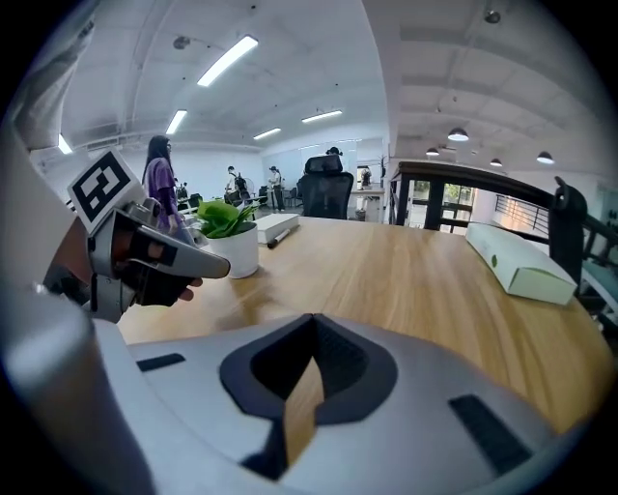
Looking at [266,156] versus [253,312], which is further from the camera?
[266,156]

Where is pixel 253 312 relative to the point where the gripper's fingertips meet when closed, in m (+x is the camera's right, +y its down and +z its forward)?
(-0.087, 0.053, 0.093)

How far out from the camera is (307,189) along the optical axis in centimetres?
136.2

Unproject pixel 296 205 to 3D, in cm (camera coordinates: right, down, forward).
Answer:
(-74.6, -160.0, 593.6)

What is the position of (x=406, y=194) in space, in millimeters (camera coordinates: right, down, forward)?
(408, -218, 568)

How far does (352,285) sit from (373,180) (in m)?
5.40

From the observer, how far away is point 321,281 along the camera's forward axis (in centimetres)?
26.3

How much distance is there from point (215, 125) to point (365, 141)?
518.4 centimetres

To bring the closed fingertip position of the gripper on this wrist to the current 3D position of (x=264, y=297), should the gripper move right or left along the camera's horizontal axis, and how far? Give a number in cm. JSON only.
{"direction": "left", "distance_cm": 7.9}

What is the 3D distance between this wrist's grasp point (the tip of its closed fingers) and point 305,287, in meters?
0.15

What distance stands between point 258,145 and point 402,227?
22.451 feet

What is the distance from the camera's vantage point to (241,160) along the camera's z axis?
5.11m

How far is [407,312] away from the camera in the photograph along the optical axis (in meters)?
0.18

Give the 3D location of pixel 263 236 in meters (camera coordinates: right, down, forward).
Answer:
(-0.162, -0.023, 0.439)

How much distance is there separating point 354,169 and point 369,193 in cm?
320.5

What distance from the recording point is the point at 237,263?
0.874 ft

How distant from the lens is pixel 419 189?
5921mm

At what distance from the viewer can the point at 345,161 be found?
463.8 centimetres

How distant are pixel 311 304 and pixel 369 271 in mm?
141

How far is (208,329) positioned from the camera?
0.17 m

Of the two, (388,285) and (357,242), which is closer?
(388,285)

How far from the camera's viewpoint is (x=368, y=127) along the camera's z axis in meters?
3.81

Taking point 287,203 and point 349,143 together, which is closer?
point 349,143

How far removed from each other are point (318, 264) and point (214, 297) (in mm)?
220

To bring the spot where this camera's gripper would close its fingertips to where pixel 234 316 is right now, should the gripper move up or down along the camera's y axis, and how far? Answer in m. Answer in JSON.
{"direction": "down", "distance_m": 0.058}

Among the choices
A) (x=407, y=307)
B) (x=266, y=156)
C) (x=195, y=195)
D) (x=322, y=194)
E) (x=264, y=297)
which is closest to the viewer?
(x=407, y=307)

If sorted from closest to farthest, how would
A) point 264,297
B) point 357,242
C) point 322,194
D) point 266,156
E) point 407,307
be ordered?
1. point 407,307
2. point 264,297
3. point 357,242
4. point 322,194
5. point 266,156
